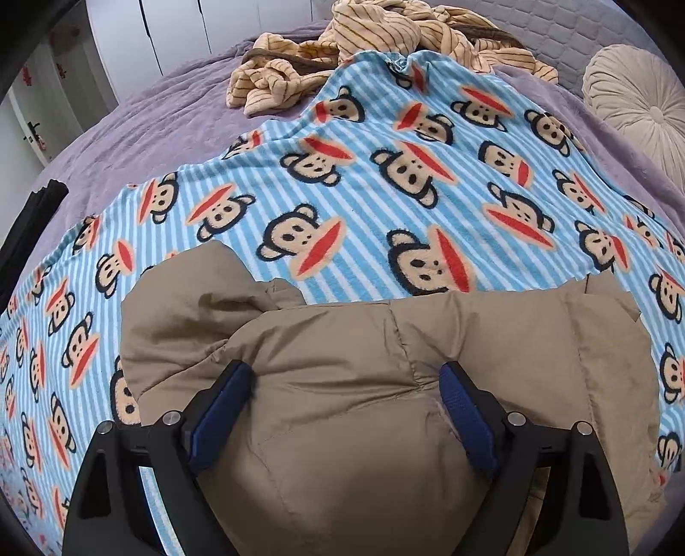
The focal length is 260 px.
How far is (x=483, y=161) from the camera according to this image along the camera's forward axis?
261mm

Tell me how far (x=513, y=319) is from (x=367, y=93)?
1.034 ft

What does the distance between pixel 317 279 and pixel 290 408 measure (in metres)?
0.12

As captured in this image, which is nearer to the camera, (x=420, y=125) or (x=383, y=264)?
(x=383, y=264)

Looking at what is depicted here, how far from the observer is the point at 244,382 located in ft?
0.36

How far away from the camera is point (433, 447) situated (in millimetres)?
94

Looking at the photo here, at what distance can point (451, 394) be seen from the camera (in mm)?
100

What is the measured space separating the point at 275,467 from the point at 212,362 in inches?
2.37

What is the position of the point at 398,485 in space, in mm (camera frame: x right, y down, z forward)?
(22, 78, 85)

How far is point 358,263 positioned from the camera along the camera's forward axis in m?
0.21

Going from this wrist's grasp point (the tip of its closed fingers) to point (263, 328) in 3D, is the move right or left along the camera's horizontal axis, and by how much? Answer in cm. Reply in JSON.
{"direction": "left", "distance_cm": 4.1}

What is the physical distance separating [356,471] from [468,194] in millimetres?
240

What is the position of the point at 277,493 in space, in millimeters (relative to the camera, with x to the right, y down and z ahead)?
(-28, 83, 84)

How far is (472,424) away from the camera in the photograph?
7.9 cm

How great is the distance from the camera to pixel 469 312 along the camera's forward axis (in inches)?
5.15

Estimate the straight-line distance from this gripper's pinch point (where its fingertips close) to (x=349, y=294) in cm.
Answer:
7.8

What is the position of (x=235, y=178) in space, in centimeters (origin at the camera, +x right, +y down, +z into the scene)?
(-13.1, -13.8, 27.8)

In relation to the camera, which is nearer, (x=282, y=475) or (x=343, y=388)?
(x=282, y=475)

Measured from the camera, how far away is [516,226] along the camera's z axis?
0.20 metres

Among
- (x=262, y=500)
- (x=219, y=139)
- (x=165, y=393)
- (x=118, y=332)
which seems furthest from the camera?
(x=219, y=139)

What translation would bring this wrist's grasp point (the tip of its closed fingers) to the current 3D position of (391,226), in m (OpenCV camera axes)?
(0.041, -0.094, 0.096)

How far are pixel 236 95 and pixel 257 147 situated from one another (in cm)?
22.6

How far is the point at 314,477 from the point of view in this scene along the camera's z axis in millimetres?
88

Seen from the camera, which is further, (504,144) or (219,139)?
(219,139)

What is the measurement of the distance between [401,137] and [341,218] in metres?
0.14

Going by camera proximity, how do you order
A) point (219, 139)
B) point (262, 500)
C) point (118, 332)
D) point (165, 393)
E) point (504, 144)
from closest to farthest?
point (262, 500) → point (165, 393) → point (118, 332) → point (504, 144) → point (219, 139)

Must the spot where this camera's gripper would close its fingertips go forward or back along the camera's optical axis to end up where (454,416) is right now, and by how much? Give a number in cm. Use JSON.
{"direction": "back", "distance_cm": 3.6}
